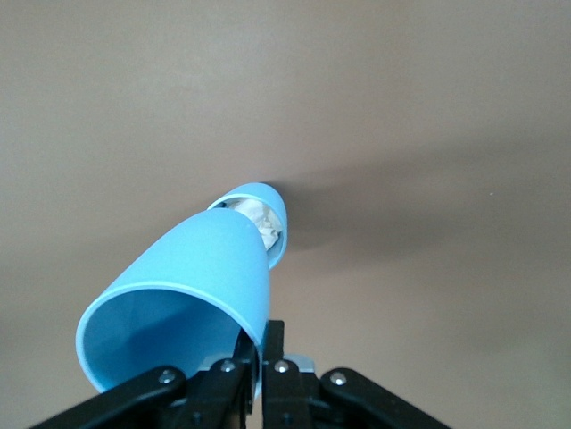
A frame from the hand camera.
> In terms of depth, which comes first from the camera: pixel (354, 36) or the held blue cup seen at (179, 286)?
the held blue cup seen at (179, 286)
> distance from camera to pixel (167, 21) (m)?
roughly 0.351 meters
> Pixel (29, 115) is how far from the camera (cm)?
roughly 38.9 centimeters
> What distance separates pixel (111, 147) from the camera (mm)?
roughly 395 millimeters
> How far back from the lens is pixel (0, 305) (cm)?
roughly 47.1 centimeters
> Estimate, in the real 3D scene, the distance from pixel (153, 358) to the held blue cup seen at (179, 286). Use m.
roughly 0.067 meters
